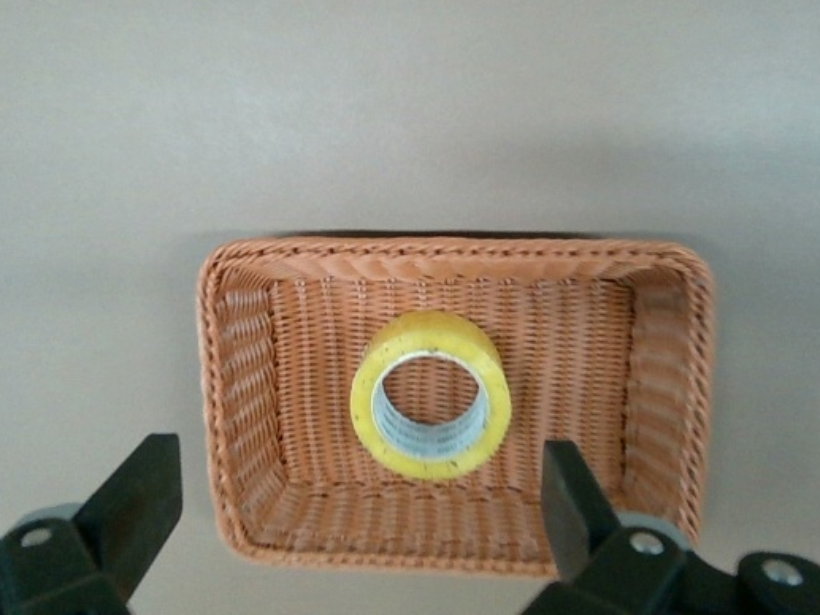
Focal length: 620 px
**Question:** Is the brown basket at [598, 325] closer to the image's right edge than to its left edge?
**Answer:** Yes.

**Question:** The left gripper takes the brown basket at [598, 325] and the right gripper takes the tape, both held across their width. Which gripper is opened further, right arm or left arm?
**Answer:** Left arm.

